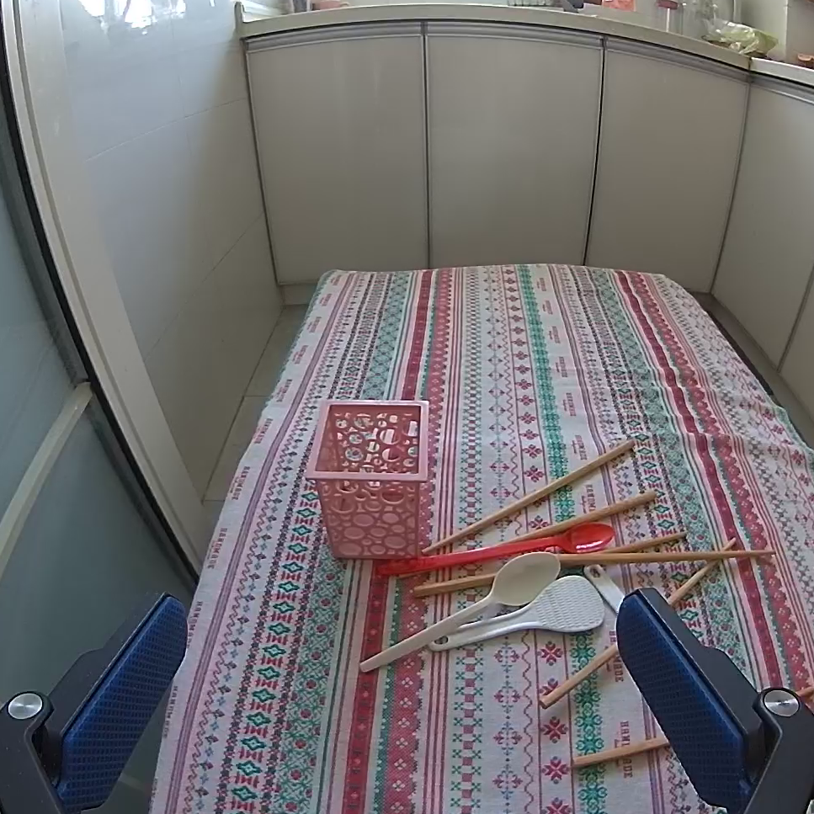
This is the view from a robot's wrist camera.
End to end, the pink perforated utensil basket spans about 11.8 centimeters.
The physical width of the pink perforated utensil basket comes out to 7.6 centimeters.
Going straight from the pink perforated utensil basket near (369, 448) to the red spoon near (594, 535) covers 19.6 centimeters.
